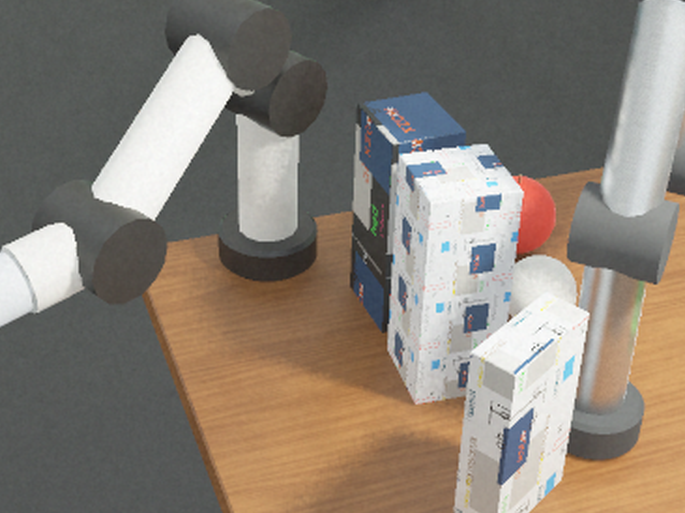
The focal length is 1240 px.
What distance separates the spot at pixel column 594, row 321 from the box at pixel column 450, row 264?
0.118 m
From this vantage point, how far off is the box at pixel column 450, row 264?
0.971 m
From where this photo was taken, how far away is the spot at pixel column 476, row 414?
0.869 m
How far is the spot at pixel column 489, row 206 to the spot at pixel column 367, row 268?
0.203 m
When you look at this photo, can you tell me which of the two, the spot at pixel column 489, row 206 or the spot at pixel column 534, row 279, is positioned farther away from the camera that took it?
the spot at pixel column 534, row 279
